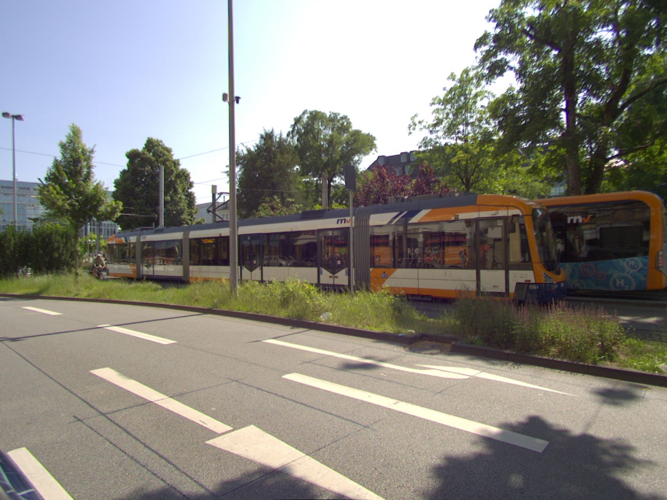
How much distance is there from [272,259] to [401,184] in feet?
38.5

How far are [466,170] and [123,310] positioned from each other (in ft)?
107

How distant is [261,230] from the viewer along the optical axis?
1851 centimetres

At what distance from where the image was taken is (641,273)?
1268cm

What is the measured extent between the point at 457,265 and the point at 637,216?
5.47 m

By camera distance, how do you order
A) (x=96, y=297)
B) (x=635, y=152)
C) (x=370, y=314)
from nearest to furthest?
(x=370, y=314)
(x=96, y=297)
(x=635, y=152)

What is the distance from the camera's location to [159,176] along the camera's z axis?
48.1 meters

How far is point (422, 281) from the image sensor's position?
43.6 ft

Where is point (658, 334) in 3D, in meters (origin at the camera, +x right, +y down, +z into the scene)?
(6.08, 1.54, 7.97)

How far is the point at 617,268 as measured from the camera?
514 inches

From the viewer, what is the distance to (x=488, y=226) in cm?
1189

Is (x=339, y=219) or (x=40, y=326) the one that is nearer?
(x=40, y=326)

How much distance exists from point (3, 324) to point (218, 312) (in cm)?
475

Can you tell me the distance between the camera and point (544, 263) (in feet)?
37.0

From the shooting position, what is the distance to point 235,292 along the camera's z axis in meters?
11.8

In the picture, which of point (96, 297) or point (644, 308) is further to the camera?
point (96, 297)

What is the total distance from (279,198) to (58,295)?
1859 cm

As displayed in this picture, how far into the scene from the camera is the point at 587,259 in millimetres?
13547

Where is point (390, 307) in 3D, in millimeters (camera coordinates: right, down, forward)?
(1237, 1216, 9074)

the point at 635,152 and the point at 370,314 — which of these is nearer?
the point at 370,314

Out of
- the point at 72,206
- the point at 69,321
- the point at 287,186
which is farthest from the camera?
the point at 287,186

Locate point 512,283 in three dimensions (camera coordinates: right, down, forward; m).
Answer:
(4.89, 0.90, 11.53)

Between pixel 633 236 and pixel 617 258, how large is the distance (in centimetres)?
80
